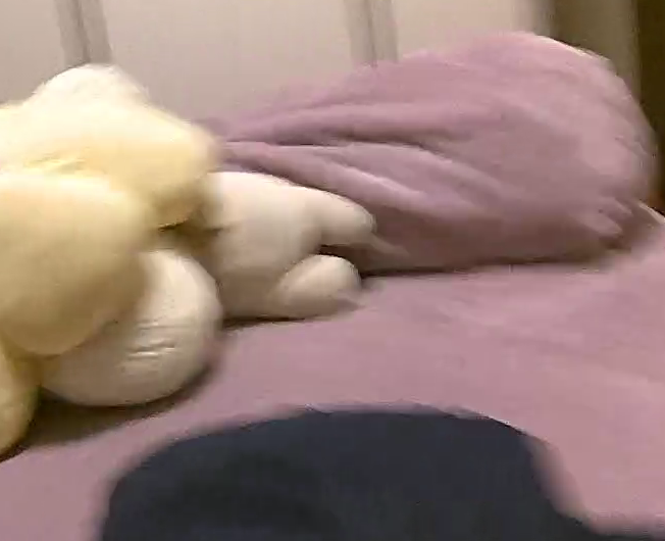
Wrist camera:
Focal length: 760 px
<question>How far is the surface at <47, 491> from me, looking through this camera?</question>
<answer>It's about 48.3 centimetres away.</answer>
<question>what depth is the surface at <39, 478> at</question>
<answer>About 50.1 centimetres from the camera.</answer>
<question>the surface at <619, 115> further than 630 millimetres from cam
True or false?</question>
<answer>true</answer>
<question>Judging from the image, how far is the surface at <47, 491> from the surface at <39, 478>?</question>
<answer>Estimated: 2.2 centimetres.</answer>
